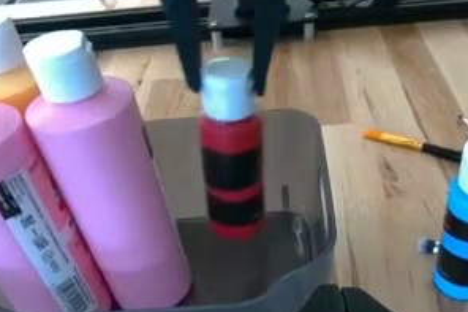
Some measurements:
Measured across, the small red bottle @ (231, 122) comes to 30 millimeters.
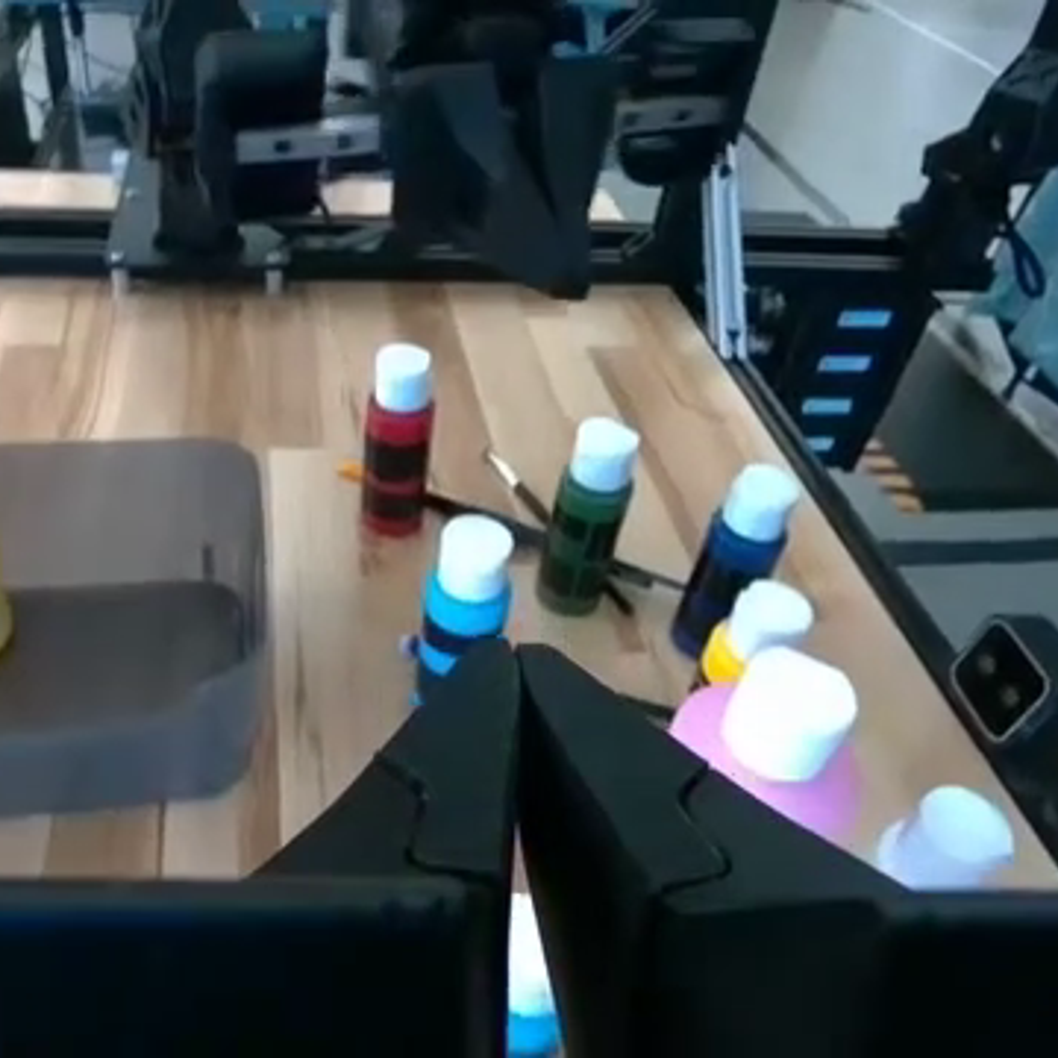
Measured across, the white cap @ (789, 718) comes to 27 millimeters.
